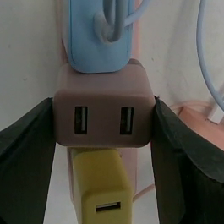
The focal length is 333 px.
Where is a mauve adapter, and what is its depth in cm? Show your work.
Location: (104, 117)
Edge pixels: (54, 108), (155, 102)
Span in the image = sqrt((155 - 54)^2 + (108 - 102)^2) = 101 px
Real span ≈ 3.9 cm
Depth = focal length * real span / span in the image = 333 * 3.9 / 101 = 12.9 cm
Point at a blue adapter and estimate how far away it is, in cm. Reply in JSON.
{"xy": [95, 30], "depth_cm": 13.4}
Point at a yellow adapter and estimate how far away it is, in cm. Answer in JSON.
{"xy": [101, 204], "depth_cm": 16.1}
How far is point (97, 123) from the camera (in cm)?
13.1
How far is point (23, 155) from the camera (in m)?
0.094
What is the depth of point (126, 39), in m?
0.141
